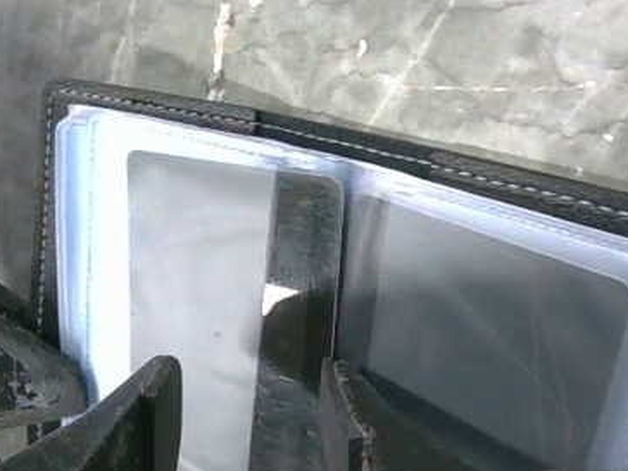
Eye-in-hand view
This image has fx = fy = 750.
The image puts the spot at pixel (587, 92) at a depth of 12 cm.
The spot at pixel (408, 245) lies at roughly 14 cm from the camera.
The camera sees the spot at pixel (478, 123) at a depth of 13 cm.
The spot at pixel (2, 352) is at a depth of 18 cm.
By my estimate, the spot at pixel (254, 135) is 16 cm from the camera.
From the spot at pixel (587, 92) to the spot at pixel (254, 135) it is 7 cm.
